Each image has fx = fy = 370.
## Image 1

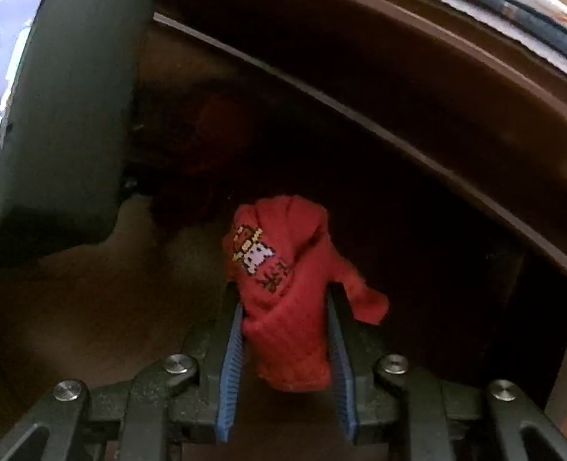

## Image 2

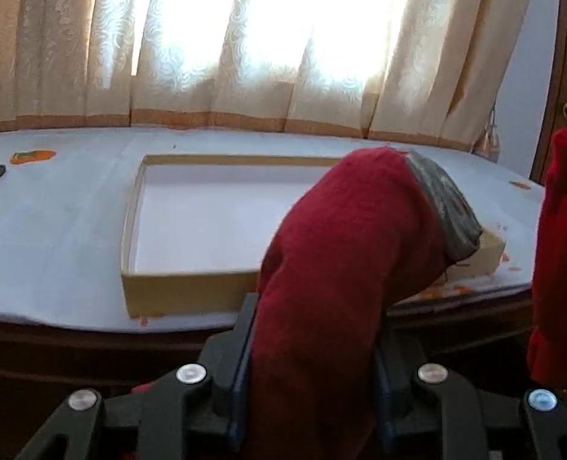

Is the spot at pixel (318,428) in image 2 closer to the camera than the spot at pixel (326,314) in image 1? Yes.
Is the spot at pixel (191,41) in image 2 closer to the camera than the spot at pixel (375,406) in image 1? No.
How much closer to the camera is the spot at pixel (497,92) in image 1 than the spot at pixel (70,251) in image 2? 18.0 cm.
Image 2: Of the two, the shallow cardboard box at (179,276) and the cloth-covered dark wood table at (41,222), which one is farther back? The cloth-covered dark wood table.
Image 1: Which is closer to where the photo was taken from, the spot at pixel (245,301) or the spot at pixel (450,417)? The spot at pixel (450,417).
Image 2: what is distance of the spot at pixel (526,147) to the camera 94.1 cm.
